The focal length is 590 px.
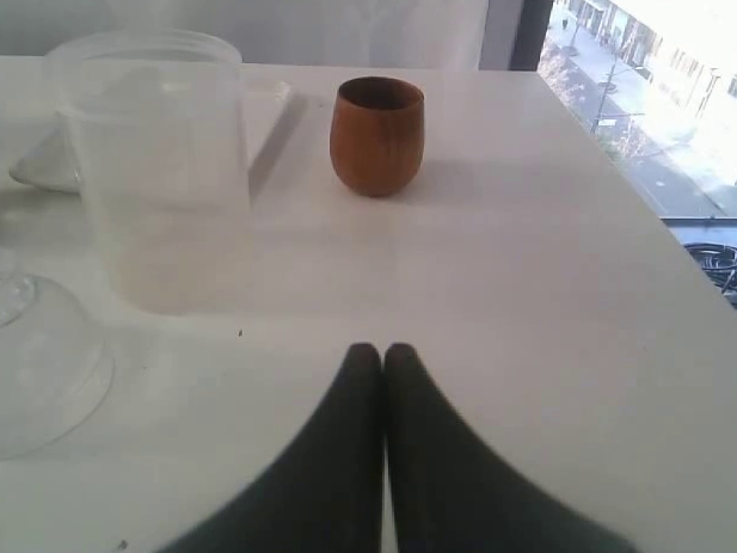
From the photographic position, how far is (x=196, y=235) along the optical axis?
33.6 centimetres

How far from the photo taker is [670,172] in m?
2.163

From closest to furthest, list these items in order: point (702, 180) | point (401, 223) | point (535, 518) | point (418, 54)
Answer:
point (535, 518) < point (401, 223) < point (418, 54) < point (702, 180)

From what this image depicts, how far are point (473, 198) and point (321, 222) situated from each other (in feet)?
0.429

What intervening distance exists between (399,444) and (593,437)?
251mm

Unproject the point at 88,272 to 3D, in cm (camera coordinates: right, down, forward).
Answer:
(-18.1, -0.3, 38.4)

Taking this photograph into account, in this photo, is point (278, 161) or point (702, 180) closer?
point (278, 161)

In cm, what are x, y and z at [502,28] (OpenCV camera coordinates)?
(19.2, -35.7, 83.3)

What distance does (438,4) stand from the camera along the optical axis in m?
0.713

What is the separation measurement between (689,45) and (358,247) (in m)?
2.085

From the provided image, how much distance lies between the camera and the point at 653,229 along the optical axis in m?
0.460

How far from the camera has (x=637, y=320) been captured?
1.242 feet

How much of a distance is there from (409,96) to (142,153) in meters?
0.238

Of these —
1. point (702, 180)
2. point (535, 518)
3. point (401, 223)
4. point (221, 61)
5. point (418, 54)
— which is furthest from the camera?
point (702, 180)

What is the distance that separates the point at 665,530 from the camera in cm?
27.0

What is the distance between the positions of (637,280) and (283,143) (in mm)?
321

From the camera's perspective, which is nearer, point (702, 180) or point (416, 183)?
point (416, 183)

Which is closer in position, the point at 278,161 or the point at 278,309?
the point at 278,309

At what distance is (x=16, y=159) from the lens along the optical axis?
0.488 metres

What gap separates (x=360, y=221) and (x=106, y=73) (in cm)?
20.3

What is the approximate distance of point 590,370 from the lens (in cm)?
34.3

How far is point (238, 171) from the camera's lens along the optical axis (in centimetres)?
33.8

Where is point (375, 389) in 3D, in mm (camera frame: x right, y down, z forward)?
(1, 18, 96)
